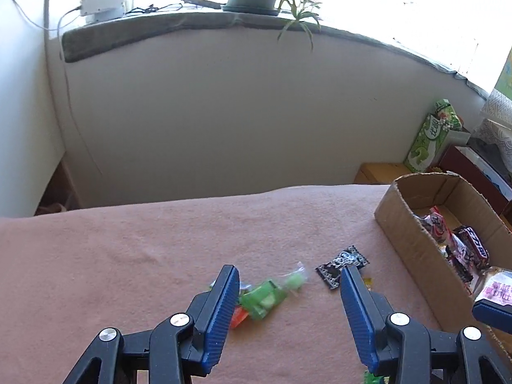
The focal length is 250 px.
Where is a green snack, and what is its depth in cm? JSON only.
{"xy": [268, 295], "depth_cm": 20.9}
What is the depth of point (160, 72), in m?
0.460
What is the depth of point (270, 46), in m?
0.508
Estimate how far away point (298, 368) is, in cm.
17.6
